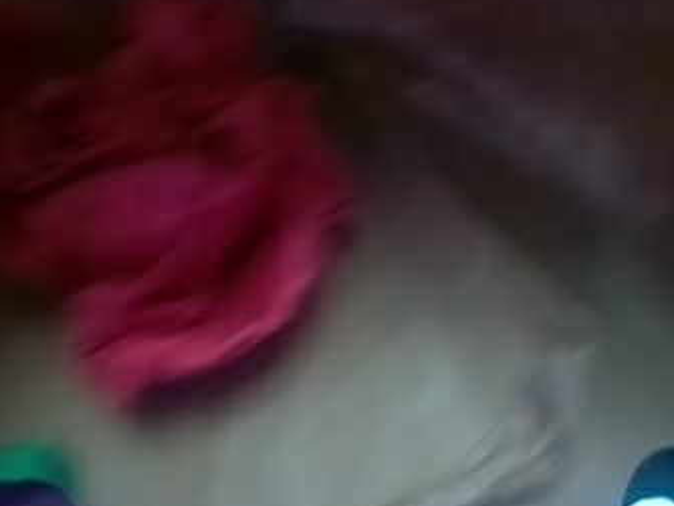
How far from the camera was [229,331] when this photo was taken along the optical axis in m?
0.086

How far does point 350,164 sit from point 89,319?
0.052m

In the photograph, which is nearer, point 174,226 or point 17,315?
point 174,226

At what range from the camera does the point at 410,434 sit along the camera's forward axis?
9.9 cm

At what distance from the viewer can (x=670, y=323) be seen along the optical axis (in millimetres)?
105

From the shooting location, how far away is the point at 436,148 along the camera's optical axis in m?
0.120

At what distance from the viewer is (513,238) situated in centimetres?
11.2

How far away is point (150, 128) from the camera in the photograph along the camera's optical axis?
87 mm

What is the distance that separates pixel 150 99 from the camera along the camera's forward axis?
0.315 feet

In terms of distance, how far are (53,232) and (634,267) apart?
8.9 cm

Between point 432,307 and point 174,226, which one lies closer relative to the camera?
point 174,226

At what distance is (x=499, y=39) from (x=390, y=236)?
3.6cm

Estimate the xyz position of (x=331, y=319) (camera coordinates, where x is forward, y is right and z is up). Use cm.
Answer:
(10.8, -0.1, -1.1)

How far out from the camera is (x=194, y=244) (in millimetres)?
83

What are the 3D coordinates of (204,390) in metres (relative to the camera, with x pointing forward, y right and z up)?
(0.106, -0.021, -0.022)

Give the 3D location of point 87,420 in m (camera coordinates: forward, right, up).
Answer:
(0.106, -0.041, -0.027)

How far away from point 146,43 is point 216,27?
11mm

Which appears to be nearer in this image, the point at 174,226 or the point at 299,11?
the point at 174,226

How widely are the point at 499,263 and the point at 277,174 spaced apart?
4.0 centimetres

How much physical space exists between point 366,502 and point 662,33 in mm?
76

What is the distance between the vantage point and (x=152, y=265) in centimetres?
8.5
